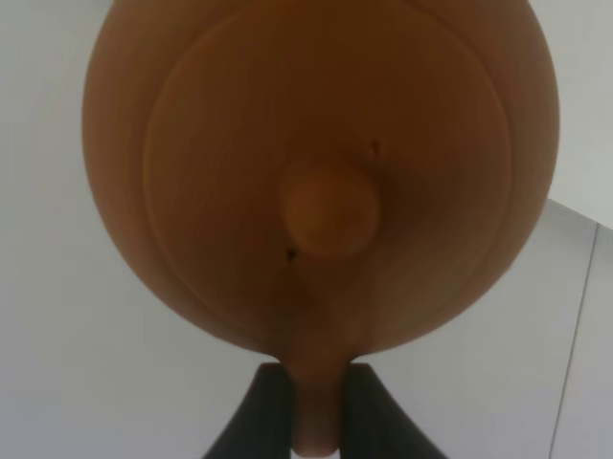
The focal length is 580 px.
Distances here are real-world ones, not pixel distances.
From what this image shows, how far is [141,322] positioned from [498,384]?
201 millimetres

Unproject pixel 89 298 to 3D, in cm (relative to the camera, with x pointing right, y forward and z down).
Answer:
(-10.9, 29.5, 3.6)

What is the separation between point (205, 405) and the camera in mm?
323

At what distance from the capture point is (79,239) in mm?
290

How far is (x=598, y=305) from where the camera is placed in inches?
12.90

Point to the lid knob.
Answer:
(329, 213)

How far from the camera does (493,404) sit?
1.098 feet

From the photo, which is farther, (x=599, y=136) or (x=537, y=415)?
(x=537, y=415)

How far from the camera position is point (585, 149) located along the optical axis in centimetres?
26.0

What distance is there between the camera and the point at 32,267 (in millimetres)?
281

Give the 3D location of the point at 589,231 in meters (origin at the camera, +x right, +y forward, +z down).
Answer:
(0.153, 0.317, 0.003)

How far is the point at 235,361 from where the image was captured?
0.325 meters

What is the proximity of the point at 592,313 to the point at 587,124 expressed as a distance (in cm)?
12.9

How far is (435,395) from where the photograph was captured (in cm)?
33.1

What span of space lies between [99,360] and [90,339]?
1.2 centimetres

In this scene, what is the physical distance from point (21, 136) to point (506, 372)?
0.923ft

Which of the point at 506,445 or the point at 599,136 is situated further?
the point at 506,445
